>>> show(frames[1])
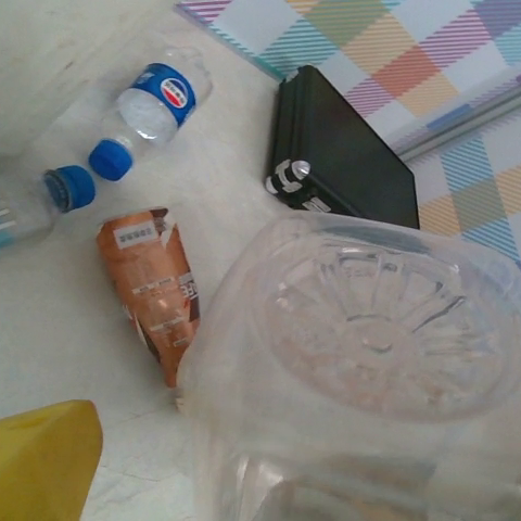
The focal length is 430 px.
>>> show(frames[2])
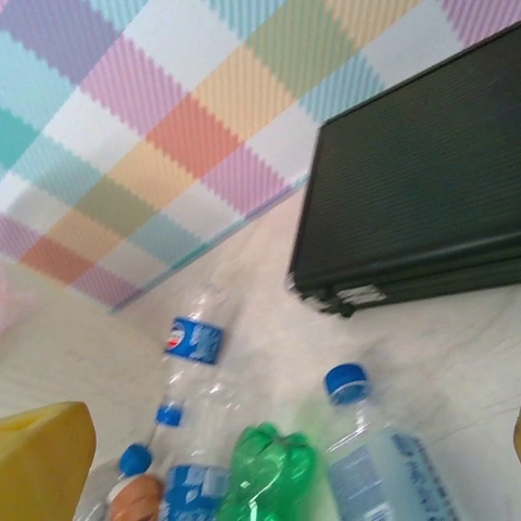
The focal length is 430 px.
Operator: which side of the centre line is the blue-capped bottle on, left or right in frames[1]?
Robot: Left.
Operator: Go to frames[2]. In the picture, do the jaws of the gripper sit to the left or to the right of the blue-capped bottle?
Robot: Left.
